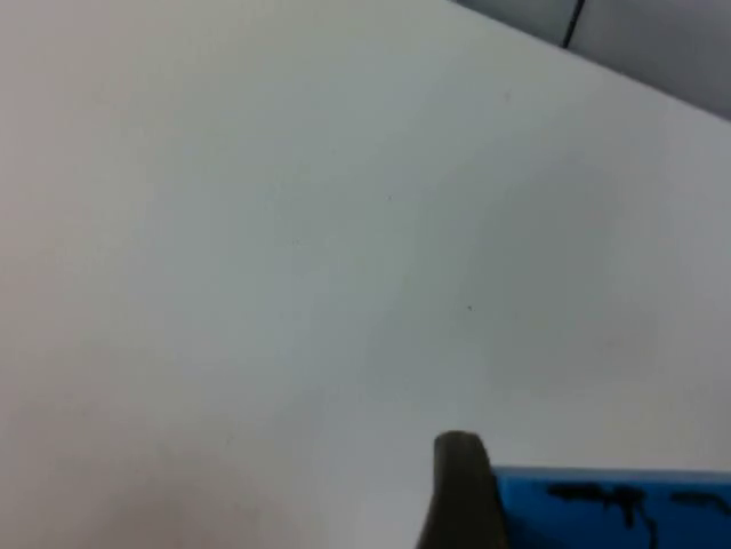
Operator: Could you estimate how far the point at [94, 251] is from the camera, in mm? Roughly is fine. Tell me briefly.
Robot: Approximately 284 mm.
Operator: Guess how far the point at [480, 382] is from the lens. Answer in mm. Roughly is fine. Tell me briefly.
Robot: 262 mm or so.
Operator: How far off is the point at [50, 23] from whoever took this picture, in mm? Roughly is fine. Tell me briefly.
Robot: 312 mm, roughly.
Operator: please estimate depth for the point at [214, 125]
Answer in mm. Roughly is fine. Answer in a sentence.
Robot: Its depth is about 295 mm.
